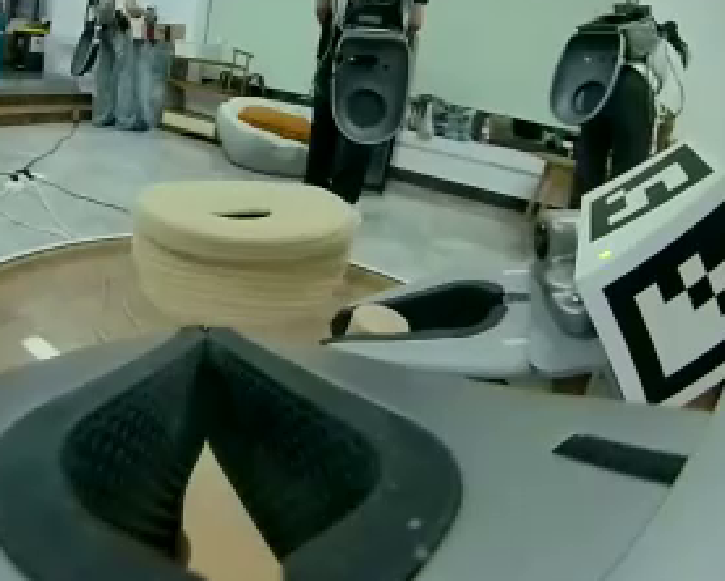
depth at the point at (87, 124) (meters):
2.574
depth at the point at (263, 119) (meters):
2.584
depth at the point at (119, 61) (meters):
2.429
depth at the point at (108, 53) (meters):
2.351
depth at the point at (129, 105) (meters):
2.720
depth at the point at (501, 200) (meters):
3.132
